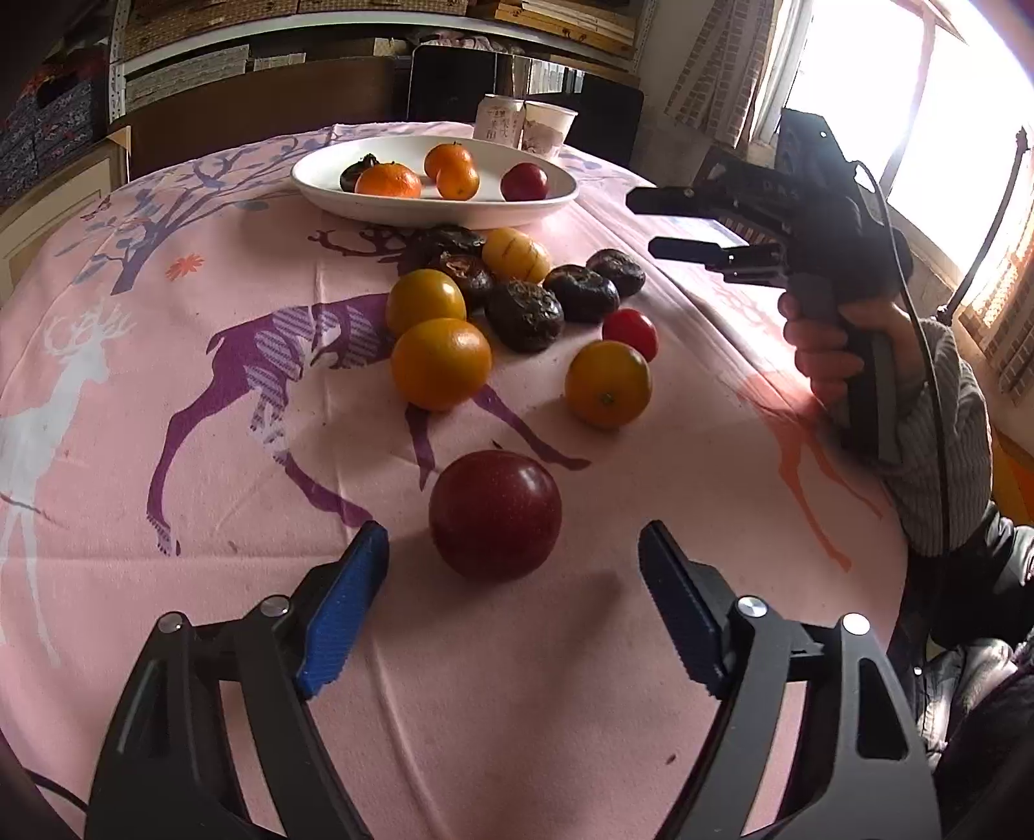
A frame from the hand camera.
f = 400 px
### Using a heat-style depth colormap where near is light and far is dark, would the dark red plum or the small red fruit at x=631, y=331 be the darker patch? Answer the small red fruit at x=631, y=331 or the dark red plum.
The small red fruit

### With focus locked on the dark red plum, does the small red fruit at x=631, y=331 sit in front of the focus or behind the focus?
Behind the focus

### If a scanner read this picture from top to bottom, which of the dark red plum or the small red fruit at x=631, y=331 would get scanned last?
The dark red plum

